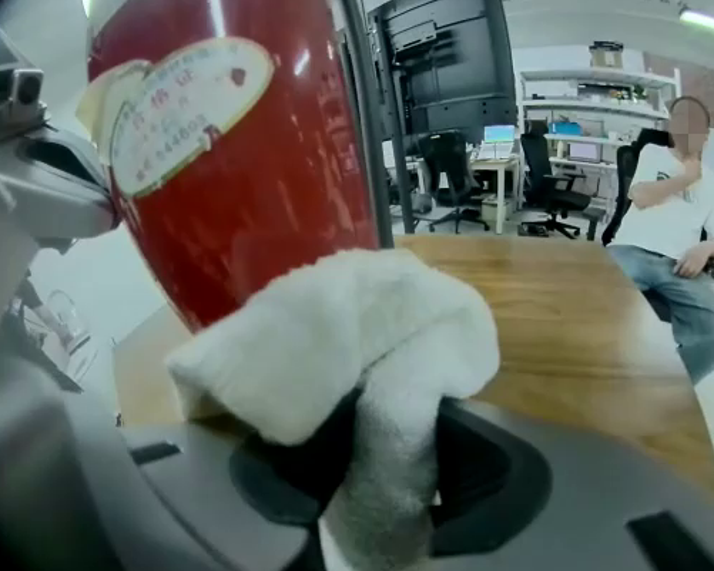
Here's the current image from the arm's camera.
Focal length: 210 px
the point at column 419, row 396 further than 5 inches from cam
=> No
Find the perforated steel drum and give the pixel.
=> Not visible
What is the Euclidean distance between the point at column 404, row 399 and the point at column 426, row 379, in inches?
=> ~0.5 inches
